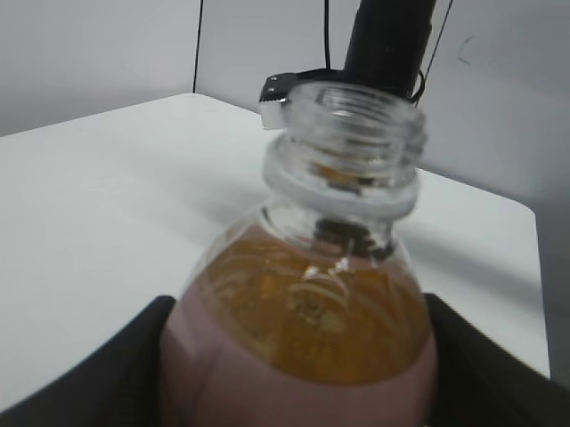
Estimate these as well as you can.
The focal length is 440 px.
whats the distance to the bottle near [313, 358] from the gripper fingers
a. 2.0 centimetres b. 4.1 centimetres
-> b
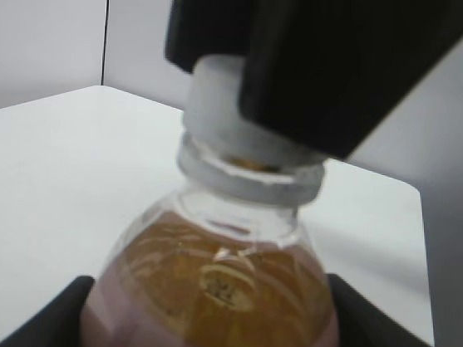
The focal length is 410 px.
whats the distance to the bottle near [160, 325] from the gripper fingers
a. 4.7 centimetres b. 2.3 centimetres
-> a
